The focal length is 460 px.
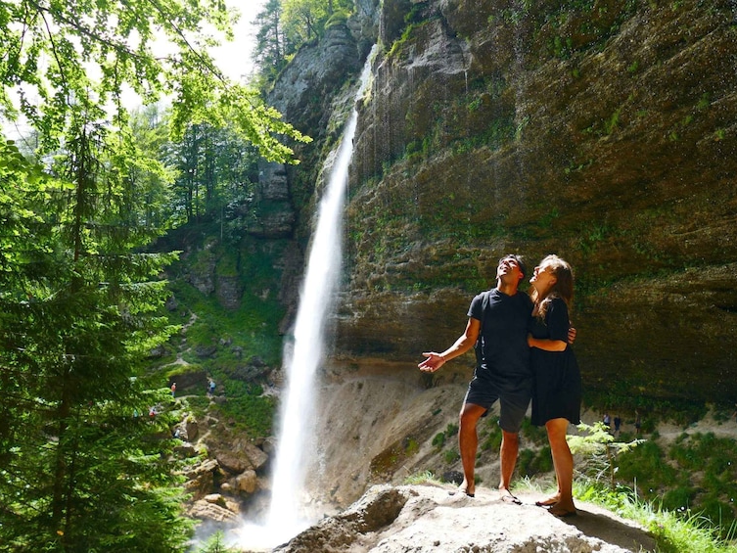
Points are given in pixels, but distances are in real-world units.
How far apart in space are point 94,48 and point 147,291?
10.9 feet

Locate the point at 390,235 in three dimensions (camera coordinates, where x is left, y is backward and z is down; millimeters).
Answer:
(-811, -17415, -1548)

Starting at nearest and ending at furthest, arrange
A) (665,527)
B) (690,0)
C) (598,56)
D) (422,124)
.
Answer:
(665,527), (690,0), (598,56), (422,124)

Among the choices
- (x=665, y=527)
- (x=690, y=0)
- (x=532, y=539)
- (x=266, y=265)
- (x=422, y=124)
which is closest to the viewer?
(x=532, y=539)

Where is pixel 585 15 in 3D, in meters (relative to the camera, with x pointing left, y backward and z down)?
(-4.34, -9.20, -5.22)

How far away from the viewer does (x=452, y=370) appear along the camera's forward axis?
55.2 ft

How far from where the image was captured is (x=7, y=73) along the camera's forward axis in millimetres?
5839

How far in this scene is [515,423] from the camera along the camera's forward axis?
3795mm

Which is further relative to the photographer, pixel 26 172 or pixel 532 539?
pixel 26 172

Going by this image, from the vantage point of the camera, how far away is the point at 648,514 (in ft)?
12.4

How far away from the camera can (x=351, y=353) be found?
20961 mm

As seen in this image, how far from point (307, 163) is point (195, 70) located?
24.0 meters

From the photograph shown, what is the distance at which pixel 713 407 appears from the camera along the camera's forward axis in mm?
10356

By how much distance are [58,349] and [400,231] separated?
12773mm

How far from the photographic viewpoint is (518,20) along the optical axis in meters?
11.0

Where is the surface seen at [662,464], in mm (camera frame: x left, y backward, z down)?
(-6143, -9636, 3930)

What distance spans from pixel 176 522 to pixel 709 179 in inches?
398

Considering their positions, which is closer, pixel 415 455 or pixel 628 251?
pixel 628 251

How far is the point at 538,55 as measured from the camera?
10436mm

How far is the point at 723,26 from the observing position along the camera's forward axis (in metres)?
7.17

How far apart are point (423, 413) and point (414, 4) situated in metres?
14.3

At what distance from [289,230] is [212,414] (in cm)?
1426

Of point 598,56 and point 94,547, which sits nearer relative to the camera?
point 94,547
